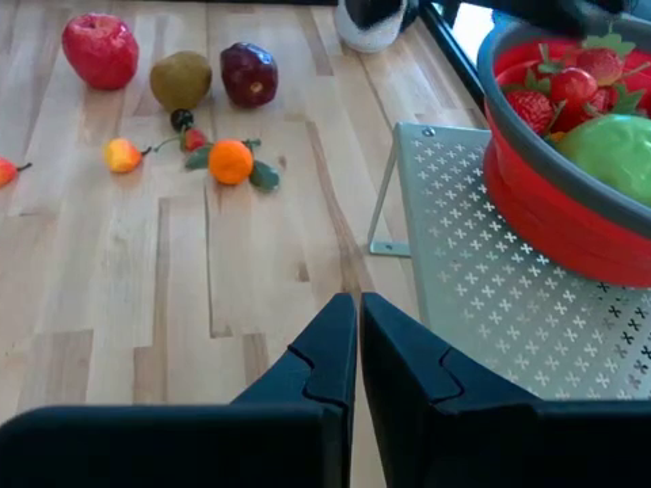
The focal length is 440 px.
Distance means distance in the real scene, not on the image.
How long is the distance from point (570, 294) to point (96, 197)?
400 millimetres

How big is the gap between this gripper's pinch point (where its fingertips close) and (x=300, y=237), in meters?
0.310

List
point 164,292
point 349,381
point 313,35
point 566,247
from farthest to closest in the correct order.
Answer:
point 313,35 → point 164,292 → point 566,247 → point 349,381

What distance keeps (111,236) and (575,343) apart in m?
0.365

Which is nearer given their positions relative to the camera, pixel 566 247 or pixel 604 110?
pixel 566 247

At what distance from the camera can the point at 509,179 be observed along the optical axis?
0.239 metres

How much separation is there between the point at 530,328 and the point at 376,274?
0.187 m

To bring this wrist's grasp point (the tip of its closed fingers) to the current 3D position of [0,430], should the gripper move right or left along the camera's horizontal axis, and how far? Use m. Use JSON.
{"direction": "left", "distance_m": 0.036}

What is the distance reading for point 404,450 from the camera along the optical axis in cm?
7.1

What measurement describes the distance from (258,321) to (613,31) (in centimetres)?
32.5

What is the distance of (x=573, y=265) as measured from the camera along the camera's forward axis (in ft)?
0.776

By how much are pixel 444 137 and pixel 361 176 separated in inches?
6.57

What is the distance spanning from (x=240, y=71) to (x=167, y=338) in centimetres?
30.3

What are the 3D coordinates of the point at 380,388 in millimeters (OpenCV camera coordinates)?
(10, 28, 84)

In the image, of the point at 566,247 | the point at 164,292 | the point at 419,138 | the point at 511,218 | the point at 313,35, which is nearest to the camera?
the point at 566,247

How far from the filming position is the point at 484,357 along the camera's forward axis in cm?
21.4

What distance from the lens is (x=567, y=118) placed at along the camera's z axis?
262 mm

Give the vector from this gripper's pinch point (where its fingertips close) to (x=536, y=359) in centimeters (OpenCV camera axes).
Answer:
(9.3, 3.8, 10.6)

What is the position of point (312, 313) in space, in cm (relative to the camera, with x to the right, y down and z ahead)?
(-1.1, 5.8, 37.0)

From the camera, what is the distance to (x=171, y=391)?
0.318 metres

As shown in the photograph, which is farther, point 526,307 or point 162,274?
point 162,274

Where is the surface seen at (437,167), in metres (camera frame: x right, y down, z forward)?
(0.075, -0.052, 0.297)

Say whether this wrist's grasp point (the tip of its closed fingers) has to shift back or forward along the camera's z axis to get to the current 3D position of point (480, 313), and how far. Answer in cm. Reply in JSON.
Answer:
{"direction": "forward", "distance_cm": 12.0}

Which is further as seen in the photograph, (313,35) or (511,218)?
(313,35)

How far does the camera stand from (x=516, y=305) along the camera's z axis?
0.768 ft

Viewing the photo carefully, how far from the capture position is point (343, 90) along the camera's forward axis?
0.572 meters

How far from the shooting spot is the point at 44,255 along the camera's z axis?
372mm
